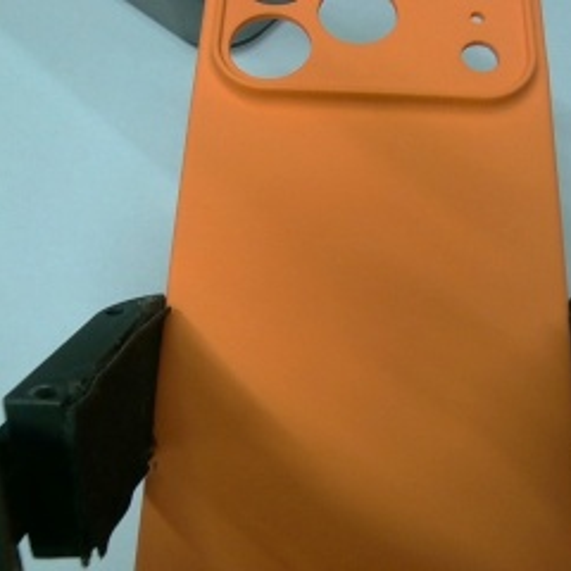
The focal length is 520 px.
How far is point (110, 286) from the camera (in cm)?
15.8
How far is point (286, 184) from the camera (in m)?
0.088
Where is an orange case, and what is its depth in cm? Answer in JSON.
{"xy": [369, 424], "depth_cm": 7.8}
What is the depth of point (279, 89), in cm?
9.1
